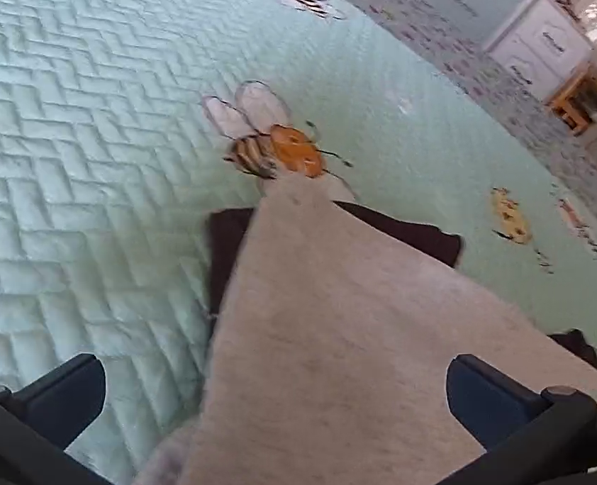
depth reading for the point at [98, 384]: 127 mm
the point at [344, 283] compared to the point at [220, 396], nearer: the point at [220, 396]
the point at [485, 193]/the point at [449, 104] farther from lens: the point at [449, 104]
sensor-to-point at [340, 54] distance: 591 mm
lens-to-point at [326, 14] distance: 665 mm
